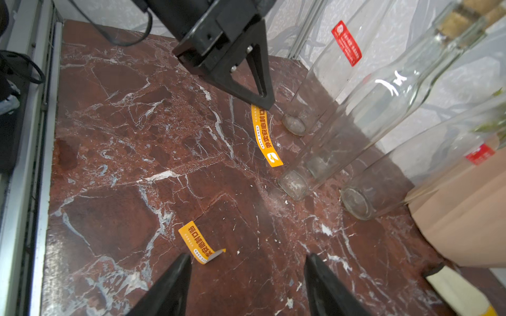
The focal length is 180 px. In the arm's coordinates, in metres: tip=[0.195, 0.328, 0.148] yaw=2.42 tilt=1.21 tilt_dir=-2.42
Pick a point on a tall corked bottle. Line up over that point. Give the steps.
Tall corked bottle: at (322, 86)
Going straight down, the gripper lands at: (205, 294)
Offset right in the picture ~ 0.150 m
Offset up in the picture ~ 0.297 m
Picture right, in the arm's axes = (cos(yaw), sin(yaw)) = (cos(2.42), sin(2.42)) = (-0.751, 0.661)
Picture up, in the arm's axes = (-sin(yaw), cos(yaw)) = (-0.661, -0.751)
Move = offset right * picture right + offset up * picture up = 0.150 * (-0.751, 0.661) + 0.297 * (-0.661, -0.751) = (-0.309, -0.124) m
Target = tip + move = (0.195, 0.328) + (-0.309, -0.124) = (-0.114, 0.204) m
Length of the move = sqrt((-0.309)**2 + (-0.124)**2) = 0.333 m
Already lined up (within 0.02 m)? 0.333 >= 0.02, so no
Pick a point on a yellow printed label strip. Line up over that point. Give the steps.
Yellow printed label strip: at (259, 113)
Going straight down, the gripper lands at: (205, 294)
Offset right in the picture ~ 0.014 m
Offset up in the picture ~ 0.143 m
Picture right, in the arm's axes = (cos(yaw), sin(yaw)) = (cos(2.42), sin(2.42)) = (-0.751, 0.661)
Picture up, in the arm's axes = (-sin(yaw), cos(yaw)) = (-0.661, -0.751)
Move = offset right * picture right + offset up * picture up = 0.014 * (-0.751, 0.661) + 0.143 * (-0.661, -0.751) = (-0.105, -0.098) m
Target = tip + move = (0.195, 0.328) + (-0.105, -0.098) = (0.090, 0.230) m
Length of the move = sqrt((-0.105)**2 + (-0.098)**2) = 0.144 m
Already lined up (within 0.02 m)? 0.144 >= 0.02, so no
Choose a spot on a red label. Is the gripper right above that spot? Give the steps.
Red label: at (346, 43)
Going straight down, the gripper lands at: (205, 294)
Offset right in the picture ~ 0.147 m
Offset up in the picture ~ 0.300 m
Picture right, in the arm's axes = (cos(yaw), sin(yaw)) = (cos(2.42), sin(2.42)) = (-0.751, 0.661)
Picture up, in the arm's axes = (-sin(yaw), cos(yaw)) = (-0.661, -0.751)
Move = offset right * picture right + offset up * picture up = 0.147 * (-0.751, 0.661) + 0.300 * (-0.661, -0.751) = (-0.309, -0.128) m
Target = tip + move = (0.195, 0.328) + (-0.309, -0.128) = (-0.114, 0.200) m
Length of the move = sqrt((-0.309)**2 + (-0.128)**2) = 0.334 m
Lined up (within 0.02 m)? 0.334 >= 0.02, so no
